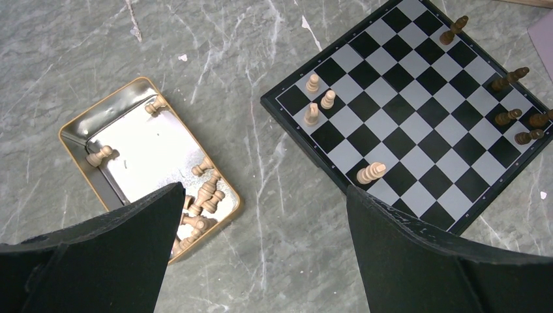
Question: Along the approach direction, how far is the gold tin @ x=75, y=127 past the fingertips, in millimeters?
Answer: 144 mm

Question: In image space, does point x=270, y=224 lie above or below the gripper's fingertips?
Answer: below

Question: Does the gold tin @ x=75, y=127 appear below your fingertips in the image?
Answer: no

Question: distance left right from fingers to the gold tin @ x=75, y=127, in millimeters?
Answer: left 223 mm

